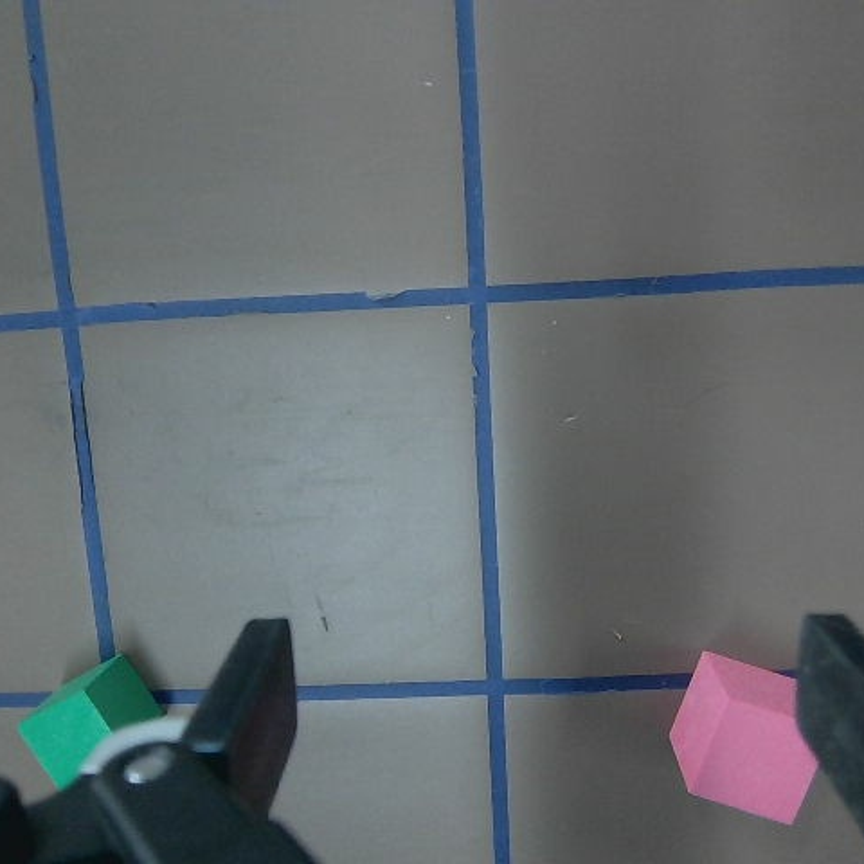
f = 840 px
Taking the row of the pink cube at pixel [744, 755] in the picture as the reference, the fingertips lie above it.
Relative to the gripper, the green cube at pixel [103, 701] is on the left.
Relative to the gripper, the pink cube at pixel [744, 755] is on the right.
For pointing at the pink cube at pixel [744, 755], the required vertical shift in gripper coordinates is down.
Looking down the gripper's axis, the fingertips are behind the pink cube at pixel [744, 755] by 26.0 cm.
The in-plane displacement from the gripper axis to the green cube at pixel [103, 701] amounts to 24.0 cm left and 18.4 cm down.
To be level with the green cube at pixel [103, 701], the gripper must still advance 29.2 cm.
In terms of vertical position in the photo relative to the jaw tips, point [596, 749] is further down.
